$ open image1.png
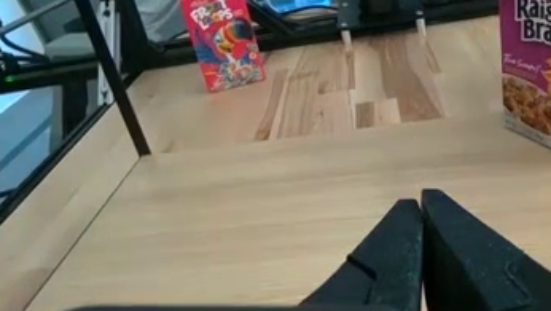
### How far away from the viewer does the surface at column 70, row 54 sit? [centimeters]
87.6cm, roughly.

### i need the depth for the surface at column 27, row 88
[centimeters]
Roughly 85.4cm from the viewpoint.

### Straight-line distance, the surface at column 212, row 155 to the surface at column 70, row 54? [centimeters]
I'd say 55.1cm.

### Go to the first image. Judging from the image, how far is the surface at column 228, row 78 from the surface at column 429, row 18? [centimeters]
Best guess: 30.0cm.

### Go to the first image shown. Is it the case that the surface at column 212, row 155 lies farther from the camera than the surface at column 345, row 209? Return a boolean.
True

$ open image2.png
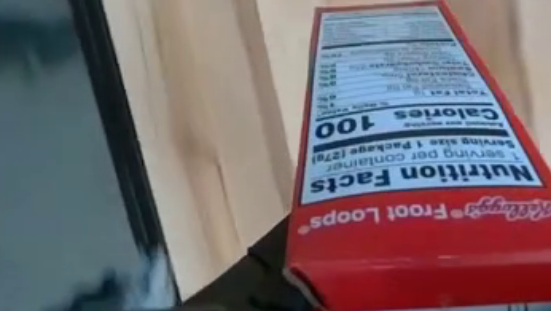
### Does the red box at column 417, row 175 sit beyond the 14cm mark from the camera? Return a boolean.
False

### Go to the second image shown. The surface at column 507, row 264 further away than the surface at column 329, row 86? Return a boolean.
False

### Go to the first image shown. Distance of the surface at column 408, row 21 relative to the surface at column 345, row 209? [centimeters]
Around 46.3cm.

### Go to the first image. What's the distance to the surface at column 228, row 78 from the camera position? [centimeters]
About 66.3cm.

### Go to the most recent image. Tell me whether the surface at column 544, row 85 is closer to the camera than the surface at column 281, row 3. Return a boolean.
True

